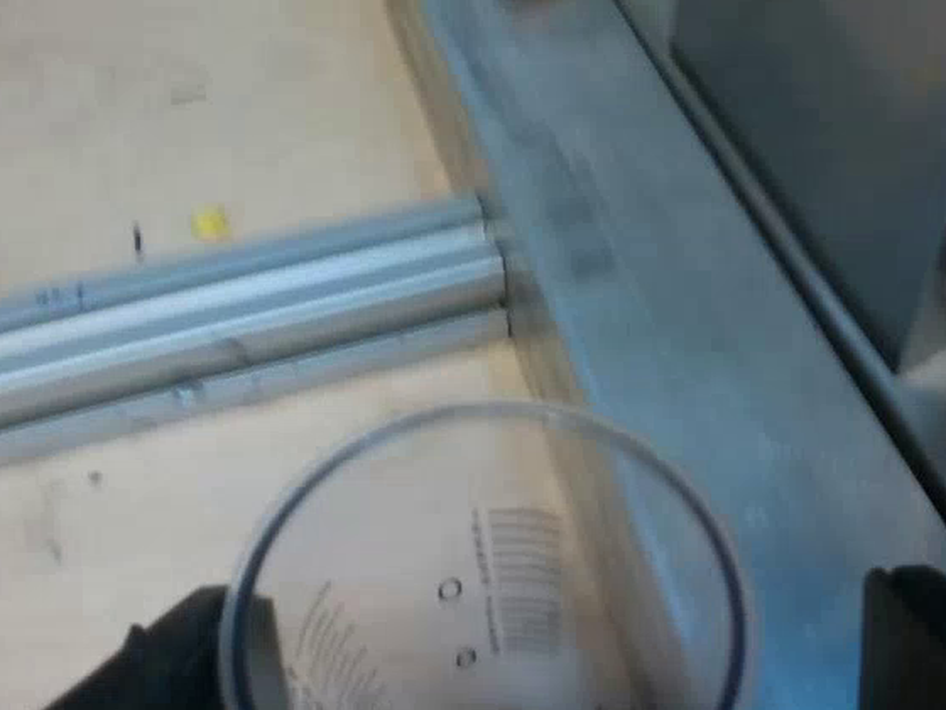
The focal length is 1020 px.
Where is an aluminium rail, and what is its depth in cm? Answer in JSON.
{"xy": [233, 322], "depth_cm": 24.1}
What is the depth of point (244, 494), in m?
0.246
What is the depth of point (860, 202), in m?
0.198
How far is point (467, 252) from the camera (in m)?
0.252
